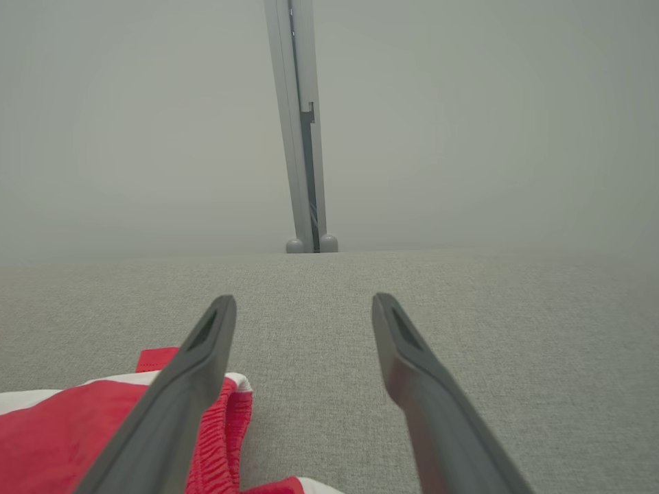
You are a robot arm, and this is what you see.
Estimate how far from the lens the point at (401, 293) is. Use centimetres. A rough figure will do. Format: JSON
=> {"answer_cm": 34}
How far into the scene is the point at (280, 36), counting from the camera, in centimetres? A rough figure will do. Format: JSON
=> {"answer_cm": 56}
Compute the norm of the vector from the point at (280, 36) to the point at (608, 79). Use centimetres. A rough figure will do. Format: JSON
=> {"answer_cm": 53}
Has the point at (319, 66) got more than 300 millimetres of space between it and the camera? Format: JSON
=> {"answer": true}
